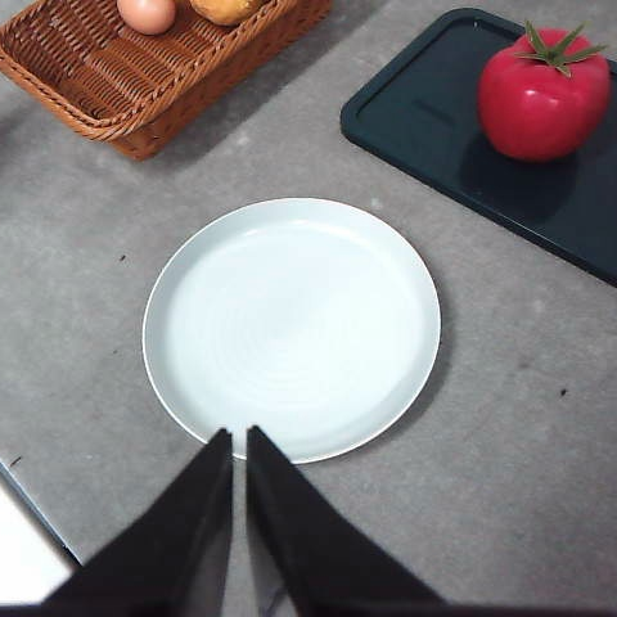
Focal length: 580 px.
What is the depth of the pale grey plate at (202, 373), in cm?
36.8
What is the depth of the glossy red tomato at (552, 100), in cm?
35.8
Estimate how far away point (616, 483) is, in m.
0.298
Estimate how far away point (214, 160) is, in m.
0.461
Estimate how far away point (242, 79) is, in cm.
49.1
